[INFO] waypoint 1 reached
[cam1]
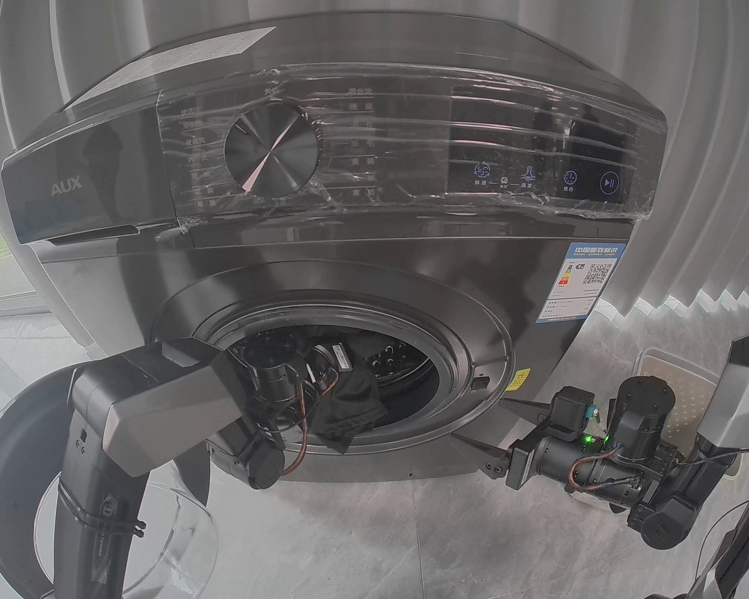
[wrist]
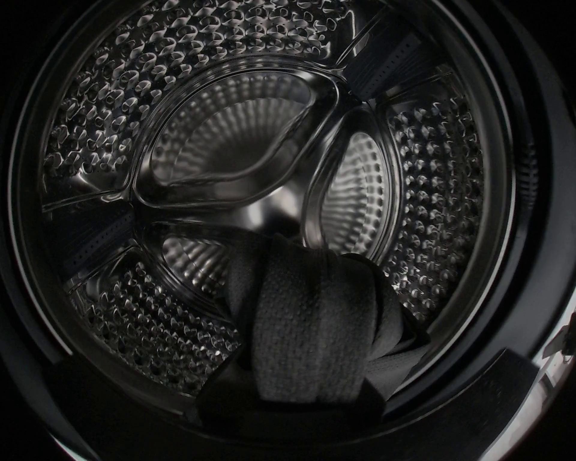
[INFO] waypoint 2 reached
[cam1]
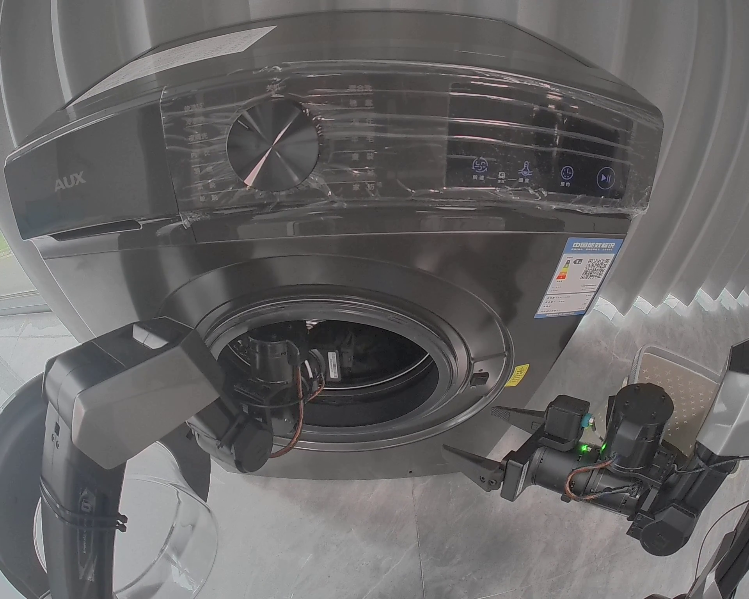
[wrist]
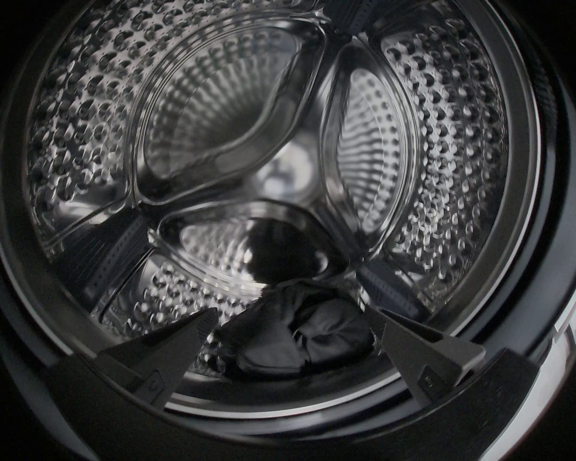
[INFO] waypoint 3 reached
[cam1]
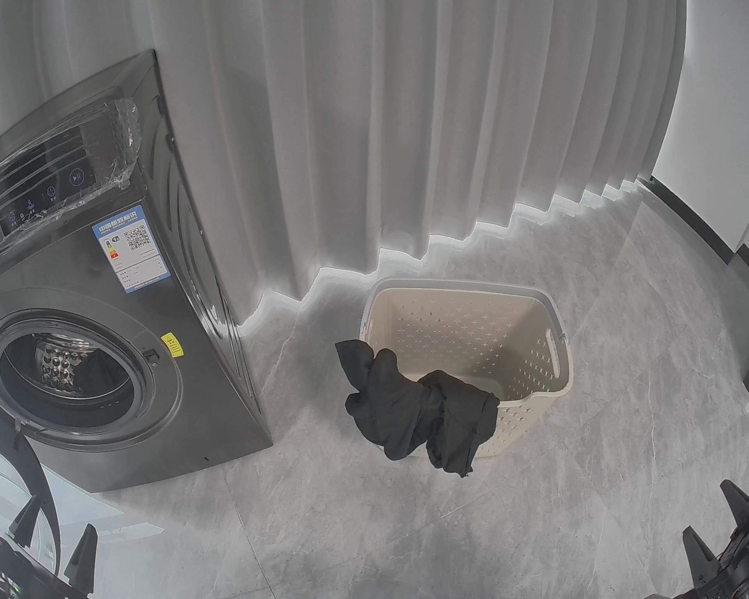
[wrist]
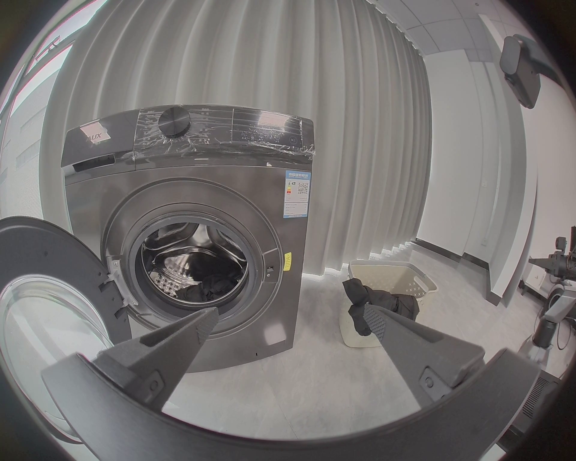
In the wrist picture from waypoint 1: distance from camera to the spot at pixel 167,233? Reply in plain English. The spot at pixel 167,233 sits 224 mm from the camera.
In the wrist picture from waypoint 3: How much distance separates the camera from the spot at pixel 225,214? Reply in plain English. The z-distance from the camera to the spot at pixel 225,214 is 315 mm.
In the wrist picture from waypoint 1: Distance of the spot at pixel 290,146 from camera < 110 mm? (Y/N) N
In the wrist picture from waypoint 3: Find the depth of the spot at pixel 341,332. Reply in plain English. The depth at the spot at pixel 341,332 is 659 mm.
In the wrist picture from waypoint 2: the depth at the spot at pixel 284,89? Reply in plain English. The camera sees the spot at pixel 284,89 at a depth of 154 mm.
